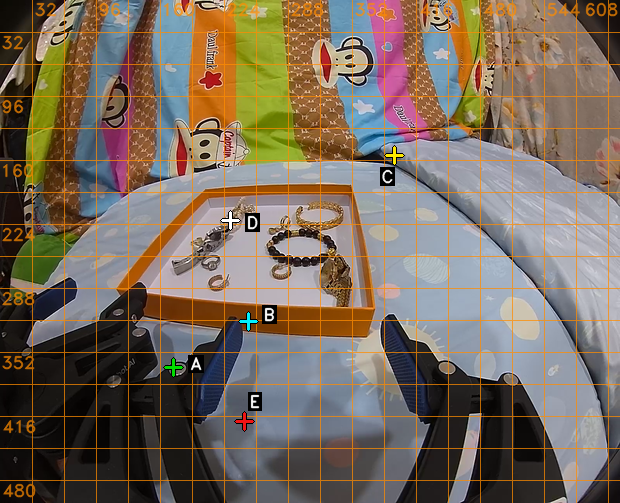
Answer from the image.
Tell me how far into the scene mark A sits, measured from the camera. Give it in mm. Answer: ~69 mm.
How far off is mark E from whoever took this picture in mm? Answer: ~114 mm.
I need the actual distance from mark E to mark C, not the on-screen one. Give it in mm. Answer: ~538 mm.
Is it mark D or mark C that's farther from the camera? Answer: Mark C.
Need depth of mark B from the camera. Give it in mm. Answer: ~155 mm.
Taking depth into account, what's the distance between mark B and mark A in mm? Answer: ~86 mm.
